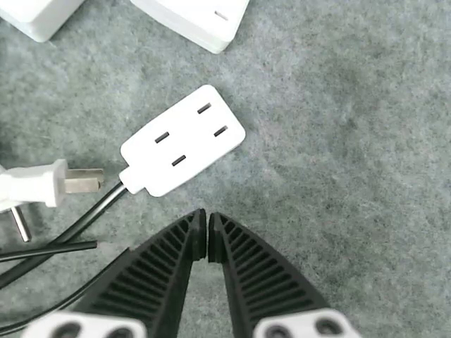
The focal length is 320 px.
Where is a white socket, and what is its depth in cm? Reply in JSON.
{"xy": [182, 141], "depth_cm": 14.0}
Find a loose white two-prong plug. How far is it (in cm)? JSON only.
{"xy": [39, 186], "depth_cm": 12.8}
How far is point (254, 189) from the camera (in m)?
0.160
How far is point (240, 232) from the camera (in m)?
0.118
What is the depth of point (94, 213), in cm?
14.6
